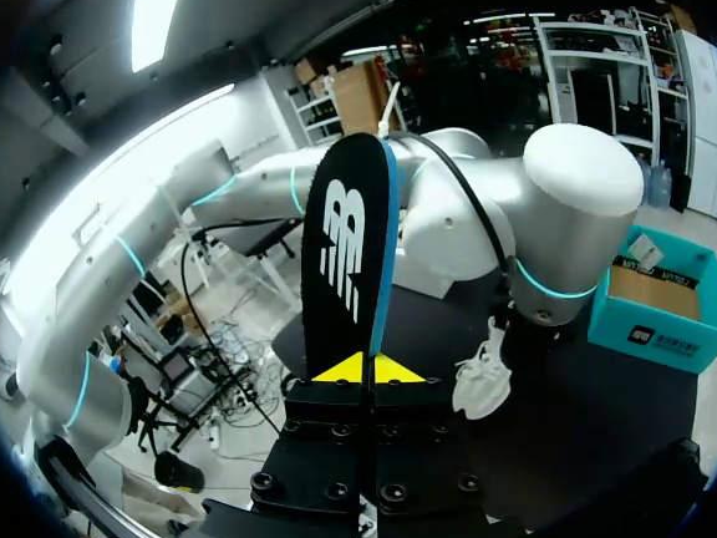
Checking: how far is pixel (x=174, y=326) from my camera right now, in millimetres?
1945 millimetres, roughly.
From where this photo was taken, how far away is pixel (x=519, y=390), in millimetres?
Its depth is about 420 millimetres.
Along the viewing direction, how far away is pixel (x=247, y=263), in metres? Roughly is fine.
It's 3.18 metres away.
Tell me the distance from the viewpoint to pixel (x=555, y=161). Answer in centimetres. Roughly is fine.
12 centimetres from the camera.
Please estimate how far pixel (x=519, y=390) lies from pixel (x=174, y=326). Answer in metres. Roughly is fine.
Roughly 2.53 metres in a straight line.
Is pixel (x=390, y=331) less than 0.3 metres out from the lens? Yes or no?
No.
